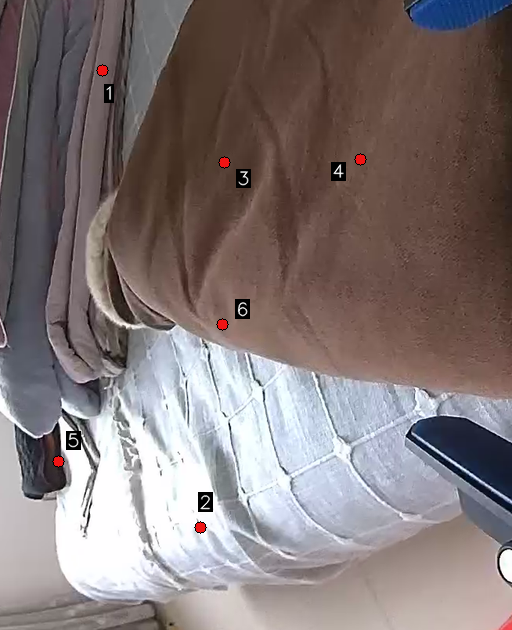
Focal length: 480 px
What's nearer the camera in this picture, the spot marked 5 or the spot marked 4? When the spot marked 5 and the spot marked 4 are compared by distance to the camera, the closer is the spot marked 4.
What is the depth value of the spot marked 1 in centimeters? Looking through the camera, the spot marked 1 is about 68 centimetres away.
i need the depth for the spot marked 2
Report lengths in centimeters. The picture puts the spot marked 2 at a depth of 48 centimetres.
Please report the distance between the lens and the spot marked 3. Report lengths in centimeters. In this image, the depth of the spot marked 3 is roughly 27 centimetres.
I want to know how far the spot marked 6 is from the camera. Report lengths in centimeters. The spot marked 6 sits 29 centimetres from the camera.
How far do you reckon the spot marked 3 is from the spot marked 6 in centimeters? In the real scene, the spot marked 3 and the spot marked 6 are separated by 10 centimetres, point to point.
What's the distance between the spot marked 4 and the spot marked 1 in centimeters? The distance from the spot marked 4 to the spot marked 1 is 67 centimetres.
